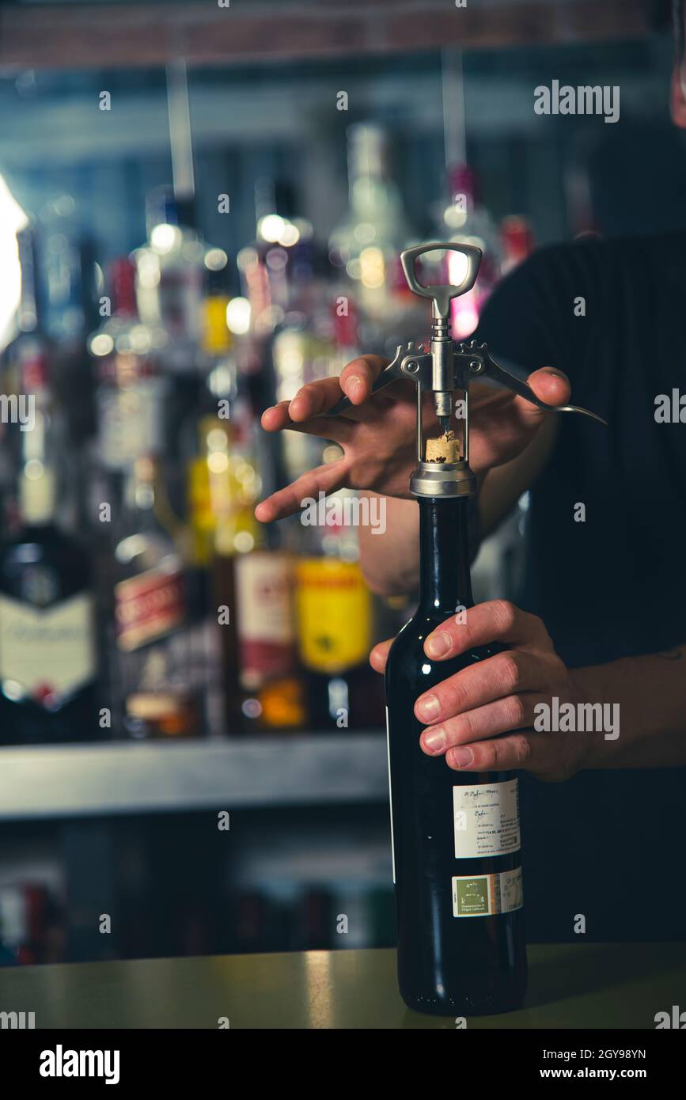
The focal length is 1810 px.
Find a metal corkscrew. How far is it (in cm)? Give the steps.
Position in the image: (448, 382)
Edge pixels: (439, 243), (452, 494)
Span in the image = sqrt((452 - 439)**2 + (494 - 243)**2) = 251 px
True span ~ 14.2 cm
Depth = focal length * true span / span in the image = 1810 * 14.2 / 251 = 102.4 cm
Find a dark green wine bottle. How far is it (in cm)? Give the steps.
Position in the image: (448, 814)
Edge pixels: (426, 502), (465, 1012)
Span in the image = sqrt((465 - 426)**2 + (1012 - 502)**2) = 511 px
True span ~ 29.6 cm
Depth = focal length * true span / span in the image = 1810 * 29.6 / 511 = 104.8 cm
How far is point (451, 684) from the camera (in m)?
1.035
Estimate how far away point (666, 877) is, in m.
1.432
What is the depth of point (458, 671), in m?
1.046
